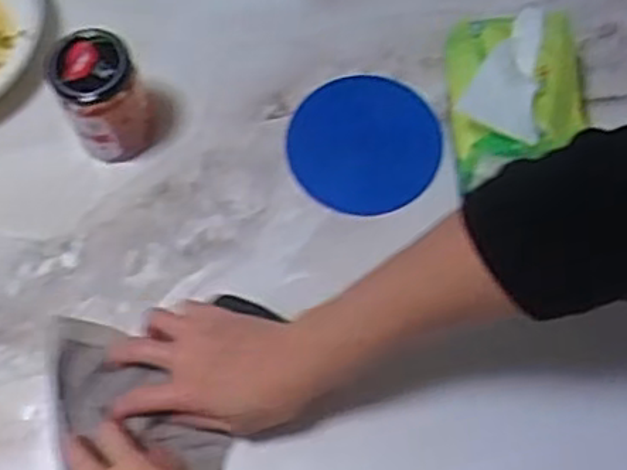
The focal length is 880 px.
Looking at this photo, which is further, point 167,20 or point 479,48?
point 167,20

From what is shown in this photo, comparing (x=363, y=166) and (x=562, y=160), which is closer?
(x=562, y=160)

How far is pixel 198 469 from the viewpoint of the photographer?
2.130 ft

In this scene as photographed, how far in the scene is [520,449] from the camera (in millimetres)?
672

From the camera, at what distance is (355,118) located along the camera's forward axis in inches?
30.01

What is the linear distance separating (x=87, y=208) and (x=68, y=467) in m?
0.218

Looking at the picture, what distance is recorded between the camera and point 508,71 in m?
0.680

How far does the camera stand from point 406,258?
54.7 centimetres

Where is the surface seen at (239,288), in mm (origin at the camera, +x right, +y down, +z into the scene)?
(-59, 42, 700)

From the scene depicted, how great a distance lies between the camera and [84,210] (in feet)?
2.400

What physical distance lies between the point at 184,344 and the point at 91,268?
0.131 metres

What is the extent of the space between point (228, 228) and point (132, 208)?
8.3cm

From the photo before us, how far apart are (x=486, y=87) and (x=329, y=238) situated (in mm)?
172

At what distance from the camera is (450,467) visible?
26.41 inches

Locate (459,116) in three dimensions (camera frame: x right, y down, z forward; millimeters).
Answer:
(112, -91, 683)

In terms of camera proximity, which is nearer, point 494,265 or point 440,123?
point 494,265

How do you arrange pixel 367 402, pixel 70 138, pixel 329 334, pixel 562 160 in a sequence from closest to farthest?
pixel 562 160 → pixel 329 334 → pixel 367 402 → pixel 70 138

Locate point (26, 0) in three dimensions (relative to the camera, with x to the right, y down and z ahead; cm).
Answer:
(-26.1, -21.3, 79.1)

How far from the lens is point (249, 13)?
79.4cm

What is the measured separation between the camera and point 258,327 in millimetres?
635

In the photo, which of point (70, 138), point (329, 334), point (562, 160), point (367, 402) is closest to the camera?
point (562, 160)

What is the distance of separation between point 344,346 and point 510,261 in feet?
0.409

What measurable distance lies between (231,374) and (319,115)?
26.0 centimetres
